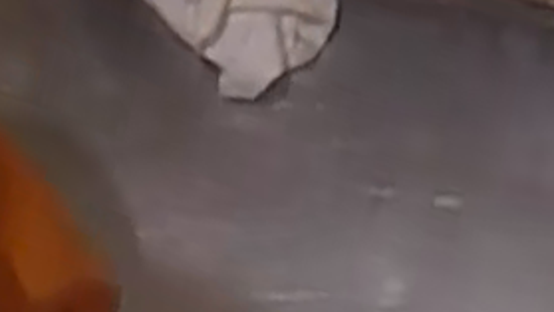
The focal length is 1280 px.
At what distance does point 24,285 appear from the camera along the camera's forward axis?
0.404 meters

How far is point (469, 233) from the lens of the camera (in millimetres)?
594

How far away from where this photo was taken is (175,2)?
2.168ft

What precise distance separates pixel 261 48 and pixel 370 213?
9.9cm

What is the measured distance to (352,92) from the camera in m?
0.645

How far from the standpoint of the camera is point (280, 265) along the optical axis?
0.604m

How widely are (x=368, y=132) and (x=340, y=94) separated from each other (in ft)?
0.093

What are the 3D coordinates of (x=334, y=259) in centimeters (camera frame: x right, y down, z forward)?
(2.7, 4.8, 59.8)

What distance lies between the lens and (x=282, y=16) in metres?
0.634

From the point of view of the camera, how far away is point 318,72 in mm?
651

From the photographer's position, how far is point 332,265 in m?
0.598

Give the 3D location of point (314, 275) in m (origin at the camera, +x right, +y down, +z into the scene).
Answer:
(0.018, 0.055, 0.595)

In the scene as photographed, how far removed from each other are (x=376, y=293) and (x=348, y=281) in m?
0.014

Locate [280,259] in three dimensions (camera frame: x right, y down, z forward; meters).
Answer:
(0.002, 0.049, 0.607)

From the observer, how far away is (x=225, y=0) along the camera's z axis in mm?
649

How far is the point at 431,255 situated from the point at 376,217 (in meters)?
0.034
